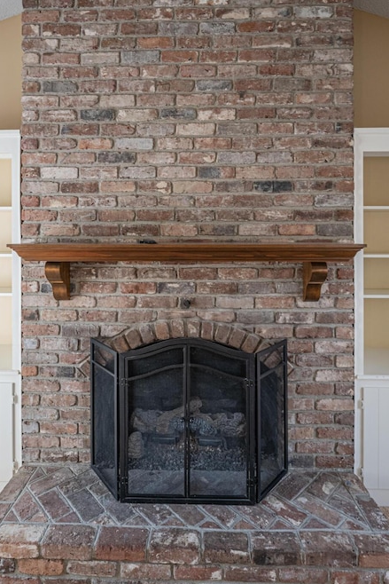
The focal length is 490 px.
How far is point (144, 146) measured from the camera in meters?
2.52

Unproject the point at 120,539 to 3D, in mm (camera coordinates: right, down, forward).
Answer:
(-322, 1050, 2207)

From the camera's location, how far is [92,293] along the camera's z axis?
262 cm

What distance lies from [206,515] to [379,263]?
191 cm

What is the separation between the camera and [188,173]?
2.53m

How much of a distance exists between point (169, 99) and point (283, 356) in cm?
147

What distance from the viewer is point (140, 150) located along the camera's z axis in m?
2.52

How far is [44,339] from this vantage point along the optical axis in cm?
266

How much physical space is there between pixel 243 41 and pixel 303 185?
32.6 inches

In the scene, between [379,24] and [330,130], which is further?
[379,24]

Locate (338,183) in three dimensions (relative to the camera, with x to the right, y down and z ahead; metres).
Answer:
(0.76, -0.57, 2.53)

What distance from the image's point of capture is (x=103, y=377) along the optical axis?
2.56 metres

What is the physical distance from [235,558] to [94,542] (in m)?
0.60

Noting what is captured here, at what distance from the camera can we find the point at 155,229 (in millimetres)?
2553

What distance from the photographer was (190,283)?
2590 millimetres

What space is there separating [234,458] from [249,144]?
5.25 ft

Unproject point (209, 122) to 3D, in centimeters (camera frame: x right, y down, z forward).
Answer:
(8, -90, 249)

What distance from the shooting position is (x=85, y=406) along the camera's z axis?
8.80 feet

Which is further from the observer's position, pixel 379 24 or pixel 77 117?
pixel 379 24

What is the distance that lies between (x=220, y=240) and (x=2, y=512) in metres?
1.65
